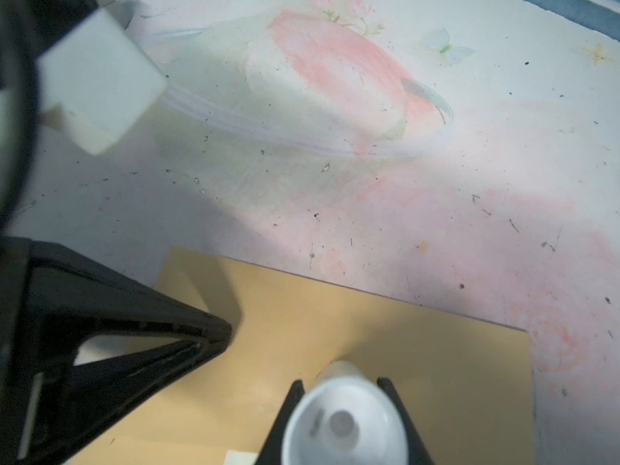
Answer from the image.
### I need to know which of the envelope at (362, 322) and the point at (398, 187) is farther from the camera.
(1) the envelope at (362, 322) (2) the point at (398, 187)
2

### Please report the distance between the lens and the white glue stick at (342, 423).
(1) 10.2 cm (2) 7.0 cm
2

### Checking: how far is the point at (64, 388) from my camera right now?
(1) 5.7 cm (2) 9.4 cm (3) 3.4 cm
2

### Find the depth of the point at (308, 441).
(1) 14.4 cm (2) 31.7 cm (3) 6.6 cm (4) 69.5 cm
3

